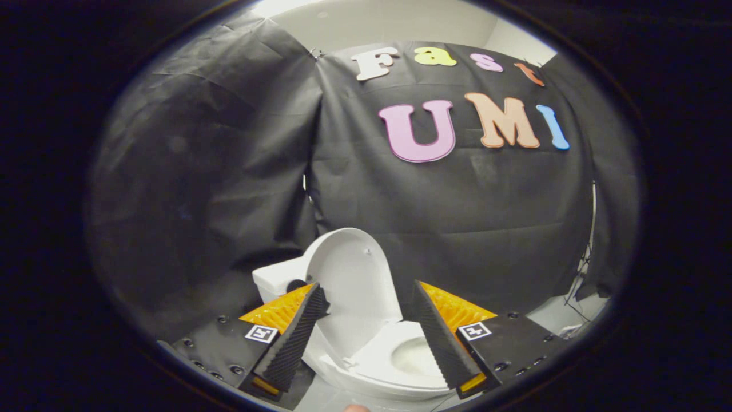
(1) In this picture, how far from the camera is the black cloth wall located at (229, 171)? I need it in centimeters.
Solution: Somewhere near 42.5 centimeters.
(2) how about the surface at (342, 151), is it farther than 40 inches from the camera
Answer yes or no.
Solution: no
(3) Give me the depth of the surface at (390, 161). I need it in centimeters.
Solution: 71.9 centimeters, roughly.
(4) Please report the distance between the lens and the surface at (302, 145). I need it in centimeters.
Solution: 68.8 centimeters from the camera.
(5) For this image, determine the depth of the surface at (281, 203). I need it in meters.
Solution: Depth: 0.591 meters.
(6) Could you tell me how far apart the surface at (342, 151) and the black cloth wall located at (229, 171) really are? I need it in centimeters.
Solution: ~47.6 centimeters
